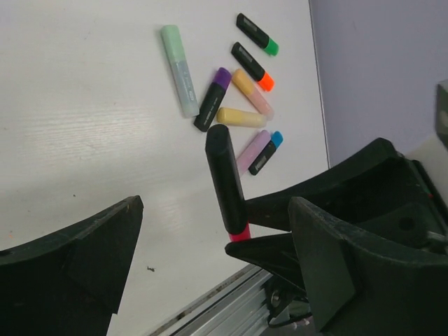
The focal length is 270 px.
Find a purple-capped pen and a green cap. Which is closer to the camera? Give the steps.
Purple-capped pen: pixel (215, 94), depth ≈ 39.9 cm
Green cap: pixel (170, 33), depth ≈ 34.5 cm
Comparison: 34.5 < 39.9
Answer: green cap
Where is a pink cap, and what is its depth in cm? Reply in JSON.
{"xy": [249, 154], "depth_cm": 45.6}
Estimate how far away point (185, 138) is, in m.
0.374
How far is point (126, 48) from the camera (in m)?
0.316
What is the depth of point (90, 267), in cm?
9.5
